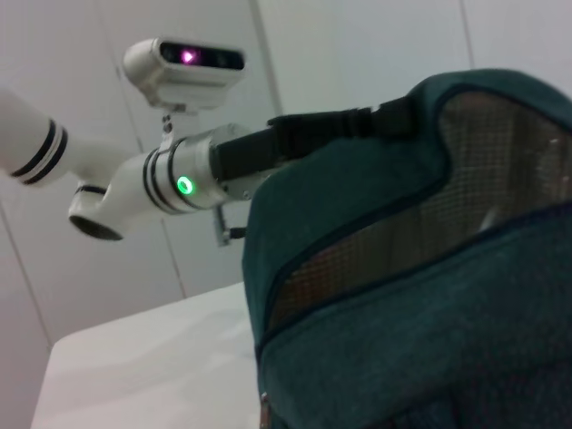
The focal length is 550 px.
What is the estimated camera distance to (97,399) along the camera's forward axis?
518mm

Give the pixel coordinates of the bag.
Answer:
[433,271]

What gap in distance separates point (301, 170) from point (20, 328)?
139.2cm

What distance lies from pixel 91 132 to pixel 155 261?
37.8cm

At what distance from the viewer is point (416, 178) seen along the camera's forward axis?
263 mm

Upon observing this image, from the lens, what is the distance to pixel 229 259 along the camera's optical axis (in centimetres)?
152.7

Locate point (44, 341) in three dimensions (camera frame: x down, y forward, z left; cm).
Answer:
(33.3, 145.8, 63.2)

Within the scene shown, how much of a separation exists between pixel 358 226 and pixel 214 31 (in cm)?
117.0

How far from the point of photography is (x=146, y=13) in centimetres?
128.4

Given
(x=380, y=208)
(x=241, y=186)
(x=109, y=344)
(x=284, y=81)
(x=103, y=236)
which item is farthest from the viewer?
(x=284, y=81)

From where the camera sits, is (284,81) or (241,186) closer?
(241,186)

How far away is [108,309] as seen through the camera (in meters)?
1.49

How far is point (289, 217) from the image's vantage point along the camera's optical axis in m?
0.26

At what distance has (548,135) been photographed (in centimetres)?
25.0

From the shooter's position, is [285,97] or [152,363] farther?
[285,97]

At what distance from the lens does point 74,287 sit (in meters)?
1.45

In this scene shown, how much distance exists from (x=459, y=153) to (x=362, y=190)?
0.05m

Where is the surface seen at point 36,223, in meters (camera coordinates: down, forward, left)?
(0.023, 1.387, 0.619)
